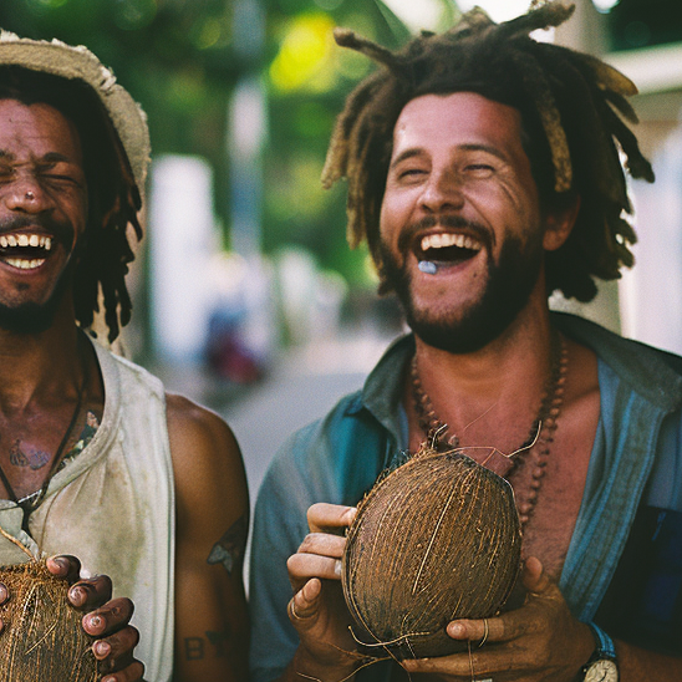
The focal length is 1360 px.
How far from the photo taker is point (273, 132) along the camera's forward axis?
31.9 metres

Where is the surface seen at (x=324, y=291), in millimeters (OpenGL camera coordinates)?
(-668, 1935, -53360)

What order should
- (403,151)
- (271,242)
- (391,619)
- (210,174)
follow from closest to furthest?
(391,619) < (403,151) < (210,174) < (271,242)

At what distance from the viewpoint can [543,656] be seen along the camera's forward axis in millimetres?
2170

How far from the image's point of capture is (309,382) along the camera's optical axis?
24343 millimetres

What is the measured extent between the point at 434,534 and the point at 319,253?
49.7 m

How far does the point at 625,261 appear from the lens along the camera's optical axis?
2.87 metres

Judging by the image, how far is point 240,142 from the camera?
2240 centimetres

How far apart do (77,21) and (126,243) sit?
913 cm

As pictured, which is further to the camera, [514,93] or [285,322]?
[285,322]

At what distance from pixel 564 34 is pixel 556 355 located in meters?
1.26

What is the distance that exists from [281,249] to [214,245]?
9990 millimetres

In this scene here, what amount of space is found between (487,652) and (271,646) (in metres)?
0.54

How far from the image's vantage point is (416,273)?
2.53 metres

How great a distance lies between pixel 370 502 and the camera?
2.25 metres

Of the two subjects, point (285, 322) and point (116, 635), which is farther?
point (285, 322)

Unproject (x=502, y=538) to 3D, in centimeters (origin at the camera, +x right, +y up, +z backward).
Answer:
(25, -31, -217)

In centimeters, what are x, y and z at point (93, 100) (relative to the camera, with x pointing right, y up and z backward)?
(-49, 48, -267)

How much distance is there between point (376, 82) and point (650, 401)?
0.85 m

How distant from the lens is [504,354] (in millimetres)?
2630

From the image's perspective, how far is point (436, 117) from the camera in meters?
2.60

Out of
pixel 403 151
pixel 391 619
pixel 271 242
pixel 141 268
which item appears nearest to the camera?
pixel 391 619

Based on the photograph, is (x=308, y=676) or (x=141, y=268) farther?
(x=141, y=268)
